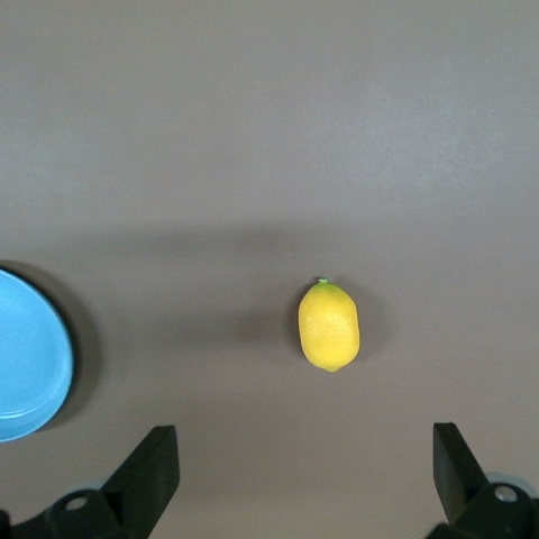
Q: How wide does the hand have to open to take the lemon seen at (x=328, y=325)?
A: 56 mm.
